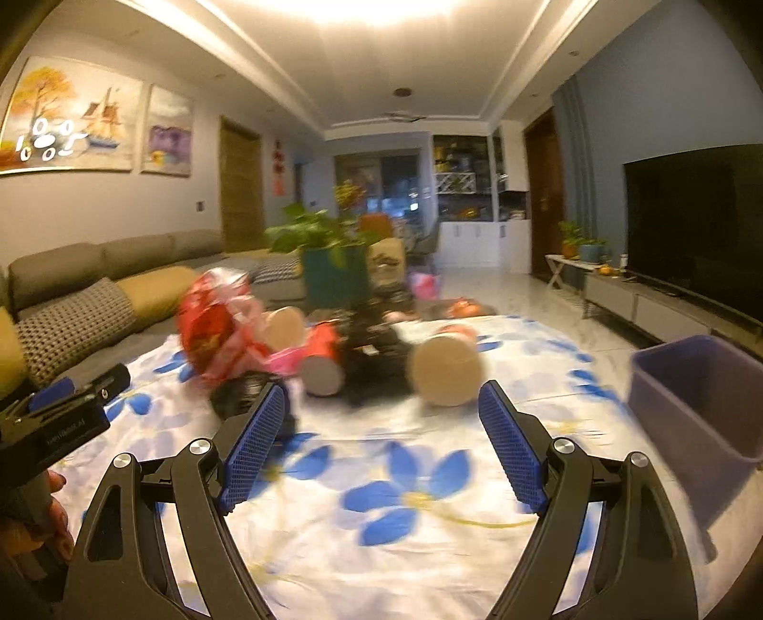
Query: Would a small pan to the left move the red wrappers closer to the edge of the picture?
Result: no
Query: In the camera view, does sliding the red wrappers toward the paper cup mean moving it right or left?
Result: right
